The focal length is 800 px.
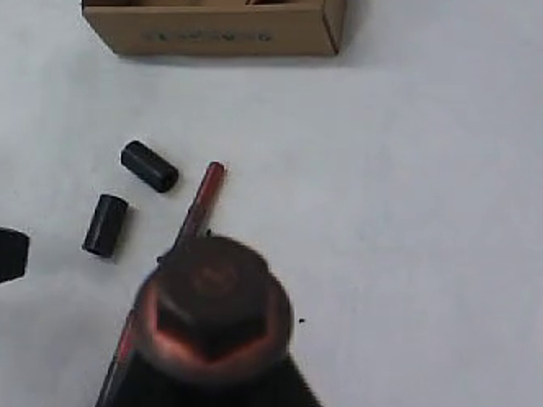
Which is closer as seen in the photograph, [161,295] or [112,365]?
[161,295]

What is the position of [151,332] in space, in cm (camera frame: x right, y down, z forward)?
(-1.3, 1.4, 8.8)

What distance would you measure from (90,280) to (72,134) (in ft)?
0.335

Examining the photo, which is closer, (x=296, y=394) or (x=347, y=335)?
(x=296, y=394)

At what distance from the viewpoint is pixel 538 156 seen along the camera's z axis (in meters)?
0.442

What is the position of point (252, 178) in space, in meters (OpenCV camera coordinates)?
(-0.011, -0.015, 0.478)

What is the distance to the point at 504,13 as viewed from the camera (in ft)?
1.562

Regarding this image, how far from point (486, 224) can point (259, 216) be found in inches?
4.87

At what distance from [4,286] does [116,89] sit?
0.147 meters

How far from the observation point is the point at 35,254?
49.4 centimetres

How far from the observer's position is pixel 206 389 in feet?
0.295

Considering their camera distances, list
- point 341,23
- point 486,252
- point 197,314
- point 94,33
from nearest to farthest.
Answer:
1. point 197,314
2. point 486,252
3. point 341,23
4. point 94,33

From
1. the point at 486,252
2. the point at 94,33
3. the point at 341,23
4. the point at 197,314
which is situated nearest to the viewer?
the point at 197,314

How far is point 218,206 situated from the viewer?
0.477m

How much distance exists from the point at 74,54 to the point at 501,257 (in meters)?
0.307

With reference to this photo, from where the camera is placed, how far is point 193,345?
0.085 m

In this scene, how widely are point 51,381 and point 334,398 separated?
16.3 centimetres

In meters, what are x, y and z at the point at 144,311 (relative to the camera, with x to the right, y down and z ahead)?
(-0.014, 0.012, 0.089)

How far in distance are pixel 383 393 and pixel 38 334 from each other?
8.00 inches

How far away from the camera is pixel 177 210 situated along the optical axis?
1.582 ft

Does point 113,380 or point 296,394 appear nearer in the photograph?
point 296,394

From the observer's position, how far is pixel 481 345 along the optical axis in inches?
16.38

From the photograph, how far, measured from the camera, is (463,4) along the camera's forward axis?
48.4cm
